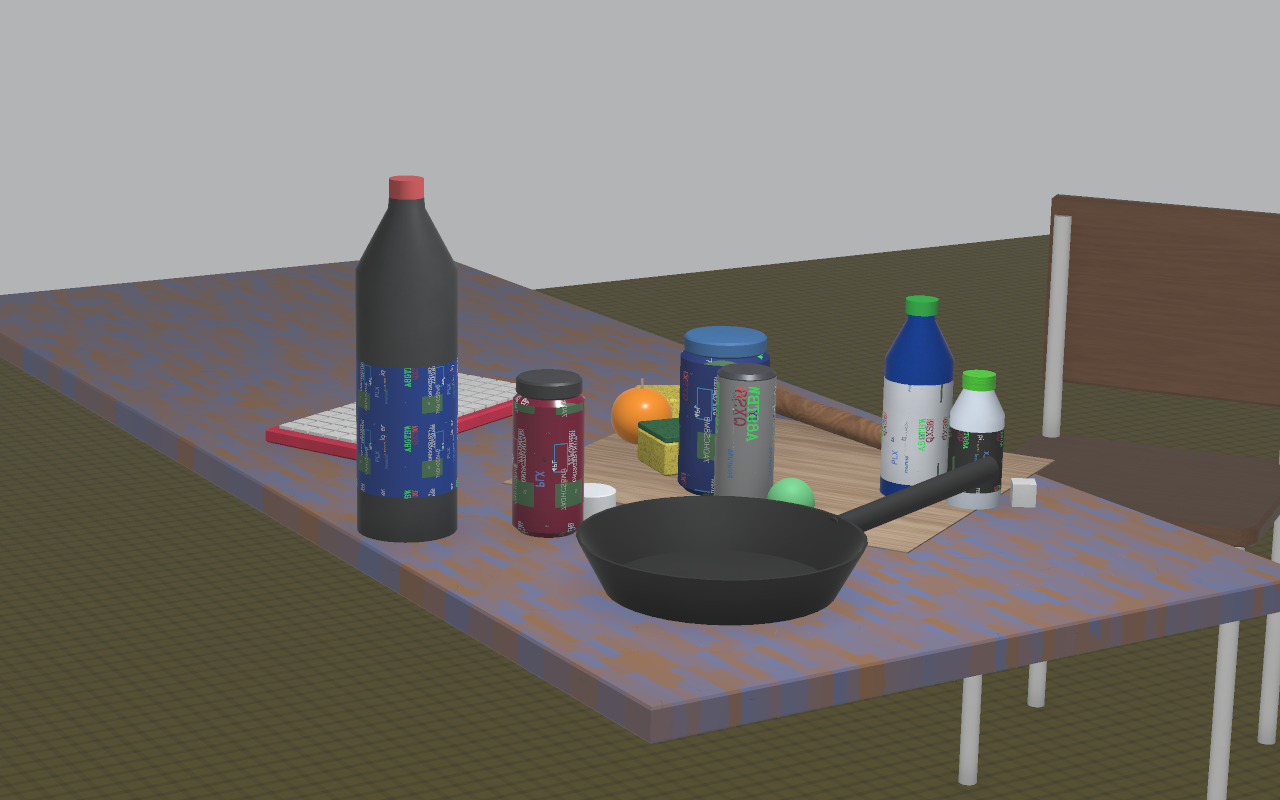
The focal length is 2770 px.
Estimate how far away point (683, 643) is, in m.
2.151
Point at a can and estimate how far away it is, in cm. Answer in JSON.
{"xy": [745, 430], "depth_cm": 245.0}
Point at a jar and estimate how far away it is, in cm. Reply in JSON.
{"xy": [548, 453], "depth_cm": 239.3}
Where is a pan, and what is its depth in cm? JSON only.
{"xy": [744, 550], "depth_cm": 237.5}
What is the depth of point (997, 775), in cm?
427.2
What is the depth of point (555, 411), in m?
2.384
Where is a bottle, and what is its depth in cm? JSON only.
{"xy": [406, 375], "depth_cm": 236.0}
